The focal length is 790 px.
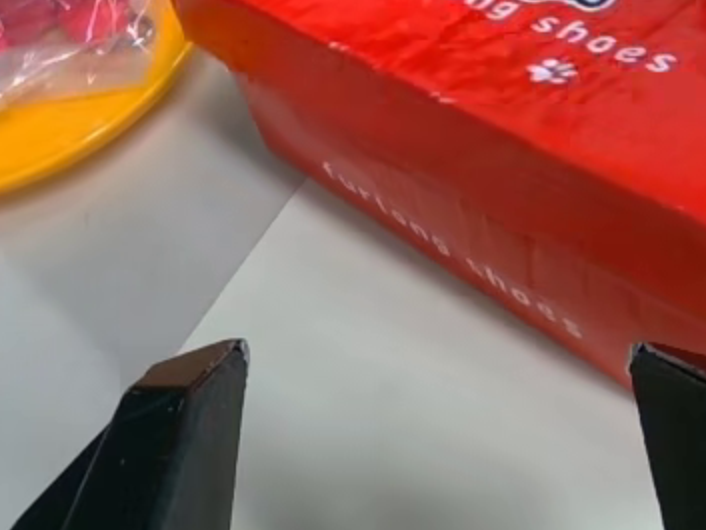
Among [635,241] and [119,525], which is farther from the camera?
[635,241]

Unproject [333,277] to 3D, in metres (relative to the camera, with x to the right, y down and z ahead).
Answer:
(-0.006, 0.004, 0.246)

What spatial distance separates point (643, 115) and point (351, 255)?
0.11m

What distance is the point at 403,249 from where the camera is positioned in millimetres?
248

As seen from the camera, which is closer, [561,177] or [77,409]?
[561,177]

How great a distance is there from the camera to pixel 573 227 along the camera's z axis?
0.550 ft

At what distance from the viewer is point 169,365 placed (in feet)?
0.30

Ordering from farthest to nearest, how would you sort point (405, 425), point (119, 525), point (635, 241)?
point (405, 425) → point (635, 241) → point (119, 525)

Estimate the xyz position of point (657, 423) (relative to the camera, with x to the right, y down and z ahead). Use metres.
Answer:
(0.039, 0.020, 0.098)

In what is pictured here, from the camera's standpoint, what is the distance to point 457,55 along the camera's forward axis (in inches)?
7.38

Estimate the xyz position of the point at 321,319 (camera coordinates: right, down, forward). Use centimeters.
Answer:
(-0.9, 1.6, 23.7)

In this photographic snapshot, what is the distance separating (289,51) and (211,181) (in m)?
0.09

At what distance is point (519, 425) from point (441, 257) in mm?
58

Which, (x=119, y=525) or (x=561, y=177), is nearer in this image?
(x=119, y=525)

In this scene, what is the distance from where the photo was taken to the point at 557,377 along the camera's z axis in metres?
0.21

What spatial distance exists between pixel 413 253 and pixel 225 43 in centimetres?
8.4

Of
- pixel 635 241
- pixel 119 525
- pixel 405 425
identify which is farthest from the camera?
pixel 405 425

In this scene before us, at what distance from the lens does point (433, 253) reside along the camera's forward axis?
0.24 m

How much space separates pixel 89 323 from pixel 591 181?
17.4 cm

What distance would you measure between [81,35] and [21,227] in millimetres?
92

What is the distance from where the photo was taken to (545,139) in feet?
0.54

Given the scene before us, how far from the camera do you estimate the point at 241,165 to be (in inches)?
11.57

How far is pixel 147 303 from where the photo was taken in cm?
26.2
